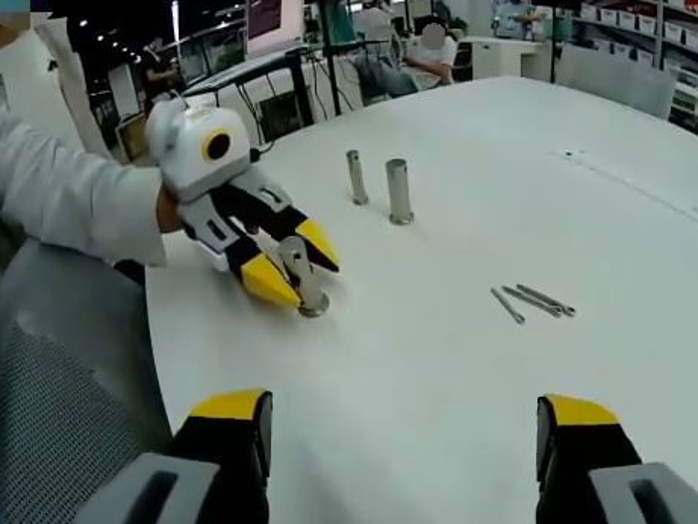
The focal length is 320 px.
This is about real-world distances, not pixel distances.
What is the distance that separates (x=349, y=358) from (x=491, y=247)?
0.16 metres

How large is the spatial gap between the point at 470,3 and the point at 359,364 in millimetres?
5813

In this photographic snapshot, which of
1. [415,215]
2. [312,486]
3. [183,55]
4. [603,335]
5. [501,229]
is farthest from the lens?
[183,55]

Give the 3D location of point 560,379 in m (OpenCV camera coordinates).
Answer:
(0.135, 0.078, 0.165)

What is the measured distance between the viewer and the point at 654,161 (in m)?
0.35

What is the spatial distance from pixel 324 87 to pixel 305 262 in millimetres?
2108

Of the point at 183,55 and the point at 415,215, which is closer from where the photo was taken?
the point at 415,215

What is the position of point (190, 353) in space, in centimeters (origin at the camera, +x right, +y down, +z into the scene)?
(-14.0, 7.8, 24.6)

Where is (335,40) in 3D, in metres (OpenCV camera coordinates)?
(-0.118, -1.294, 1.557)

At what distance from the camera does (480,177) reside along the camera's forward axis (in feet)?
1.21

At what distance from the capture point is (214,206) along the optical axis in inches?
9.86

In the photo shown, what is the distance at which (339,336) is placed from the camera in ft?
0.77

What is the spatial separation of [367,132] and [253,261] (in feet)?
1.39

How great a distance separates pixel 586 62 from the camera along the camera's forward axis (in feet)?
2.30

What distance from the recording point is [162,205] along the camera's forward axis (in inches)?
10.14

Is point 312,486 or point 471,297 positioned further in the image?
point 471,297

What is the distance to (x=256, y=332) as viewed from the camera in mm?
252

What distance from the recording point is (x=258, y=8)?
699 mm

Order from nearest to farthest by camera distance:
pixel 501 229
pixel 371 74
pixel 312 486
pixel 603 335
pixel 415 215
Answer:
pixel 312 486 → pixel 603 335 → pixel 501 229 → pixel 415 215 → pixel 371 74

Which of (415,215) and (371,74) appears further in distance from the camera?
(371,74)

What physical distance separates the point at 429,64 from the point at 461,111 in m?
1.94

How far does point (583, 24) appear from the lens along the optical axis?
2.78 m

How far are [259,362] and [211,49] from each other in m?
5.65
